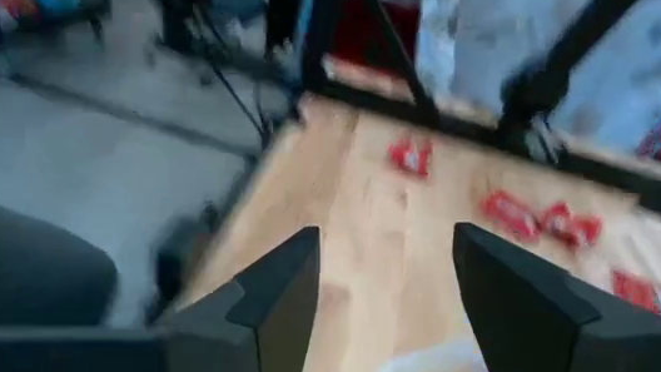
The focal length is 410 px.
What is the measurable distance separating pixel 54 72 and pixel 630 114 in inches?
97.50

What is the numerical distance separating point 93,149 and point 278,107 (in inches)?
55.38

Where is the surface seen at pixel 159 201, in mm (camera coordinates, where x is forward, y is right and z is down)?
(1574, -642, 56)

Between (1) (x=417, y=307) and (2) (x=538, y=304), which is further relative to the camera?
(1) (x=417, y=307)

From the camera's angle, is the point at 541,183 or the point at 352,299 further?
the point at 541,183

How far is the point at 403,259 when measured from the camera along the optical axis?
0.436 m

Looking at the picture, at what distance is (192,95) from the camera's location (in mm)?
2211

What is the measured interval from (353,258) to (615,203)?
1.629 ft

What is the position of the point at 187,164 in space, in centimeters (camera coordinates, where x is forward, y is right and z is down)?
(177.3, -60.9, -9.2)

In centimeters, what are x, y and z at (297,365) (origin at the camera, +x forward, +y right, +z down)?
(8.3, -0.7, 3.6)

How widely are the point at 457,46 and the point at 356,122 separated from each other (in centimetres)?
61.5

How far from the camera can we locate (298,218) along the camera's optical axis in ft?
1.485

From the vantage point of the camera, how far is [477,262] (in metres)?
0.088

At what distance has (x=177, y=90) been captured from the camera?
7.262 ft

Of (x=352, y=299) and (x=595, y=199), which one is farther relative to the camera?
(x=595, y=199)

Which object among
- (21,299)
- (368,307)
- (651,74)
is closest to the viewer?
(368,307)

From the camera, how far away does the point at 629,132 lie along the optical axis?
1.153 meters

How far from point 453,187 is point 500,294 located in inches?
20.22

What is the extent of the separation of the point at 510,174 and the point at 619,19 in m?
0.255

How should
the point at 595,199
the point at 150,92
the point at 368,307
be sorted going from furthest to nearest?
the point at 150,92 → the point at 595,199 → the point at 368,307

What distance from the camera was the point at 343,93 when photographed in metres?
0.705

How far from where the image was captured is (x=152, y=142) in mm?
1846

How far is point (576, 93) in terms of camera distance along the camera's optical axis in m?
1.130
